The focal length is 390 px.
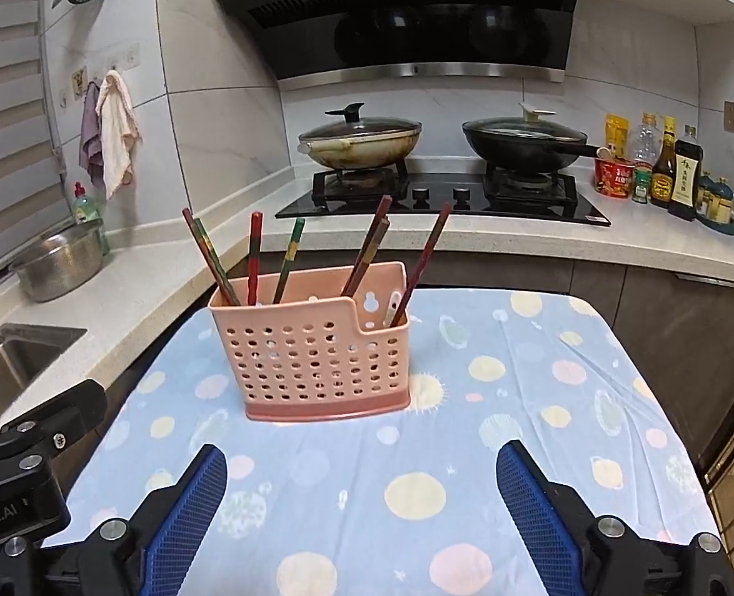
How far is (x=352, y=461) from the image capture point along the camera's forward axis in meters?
0.34

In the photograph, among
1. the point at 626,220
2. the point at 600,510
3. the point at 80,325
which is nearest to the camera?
the point at 600,510

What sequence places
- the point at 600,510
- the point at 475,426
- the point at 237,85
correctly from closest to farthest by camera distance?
the point at 600,510, the point at 475,426, the point at 237,85

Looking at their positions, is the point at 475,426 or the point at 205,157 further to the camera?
the point at 205,157

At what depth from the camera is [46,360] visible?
0.45m

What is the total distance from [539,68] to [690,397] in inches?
39.27

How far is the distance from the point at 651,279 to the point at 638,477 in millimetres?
527

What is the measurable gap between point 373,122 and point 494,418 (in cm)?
80.1

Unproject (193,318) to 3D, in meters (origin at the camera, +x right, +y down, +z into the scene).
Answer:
(-0.294, 0.029, 0.614)

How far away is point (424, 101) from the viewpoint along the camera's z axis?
110.9 cm

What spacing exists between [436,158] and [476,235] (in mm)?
592

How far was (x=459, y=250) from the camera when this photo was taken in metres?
0.72

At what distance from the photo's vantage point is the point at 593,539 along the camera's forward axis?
56 millimetres

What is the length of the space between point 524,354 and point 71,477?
0.62 m

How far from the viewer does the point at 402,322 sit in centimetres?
37.8

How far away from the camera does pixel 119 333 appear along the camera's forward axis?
488 mm

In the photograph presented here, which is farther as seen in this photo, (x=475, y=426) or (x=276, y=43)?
(x=276, y=43)

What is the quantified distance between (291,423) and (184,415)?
137 millimetres

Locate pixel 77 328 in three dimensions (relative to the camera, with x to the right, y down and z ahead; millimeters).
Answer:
(-493, 35, 527)

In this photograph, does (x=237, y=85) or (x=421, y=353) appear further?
(x=237, y=85)

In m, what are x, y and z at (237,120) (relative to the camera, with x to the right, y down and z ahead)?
(-0.355, -0.507, 0.967)

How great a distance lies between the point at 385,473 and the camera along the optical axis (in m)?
0.33

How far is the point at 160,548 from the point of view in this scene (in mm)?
59
